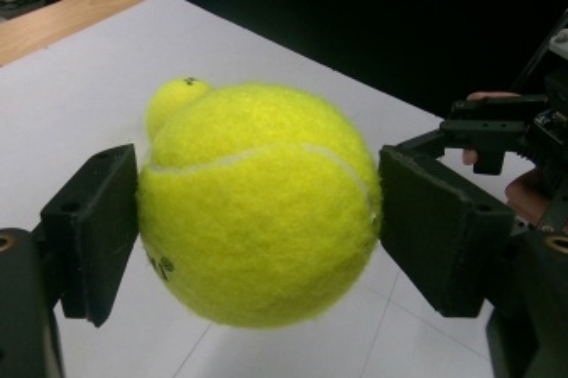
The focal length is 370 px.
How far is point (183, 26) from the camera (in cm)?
44.8
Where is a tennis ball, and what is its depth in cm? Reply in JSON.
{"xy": [259, 198], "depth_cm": 6.6}
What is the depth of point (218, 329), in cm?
22.4
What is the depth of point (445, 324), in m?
0.251
